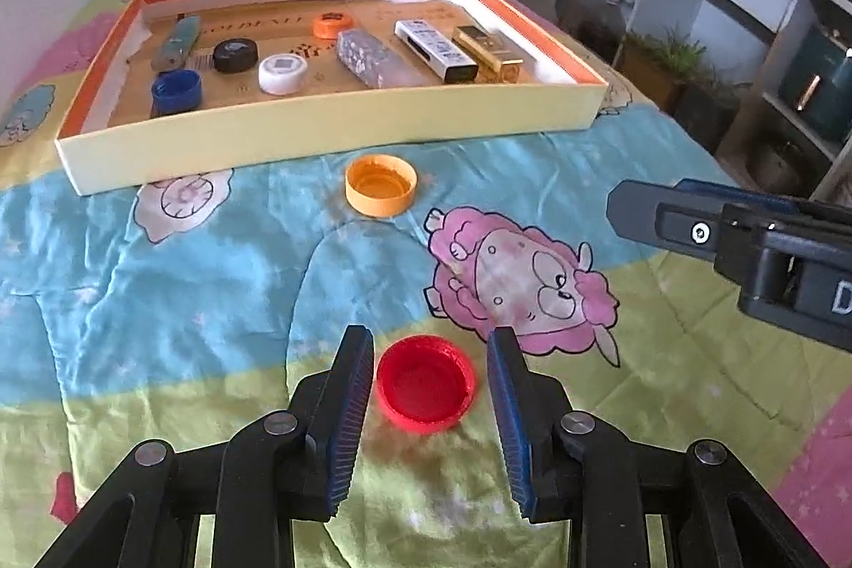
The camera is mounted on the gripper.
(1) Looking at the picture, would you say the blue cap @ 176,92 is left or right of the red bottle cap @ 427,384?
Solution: left
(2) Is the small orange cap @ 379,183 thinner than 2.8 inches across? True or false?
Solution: true
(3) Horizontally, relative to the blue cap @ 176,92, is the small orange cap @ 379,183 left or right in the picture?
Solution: right
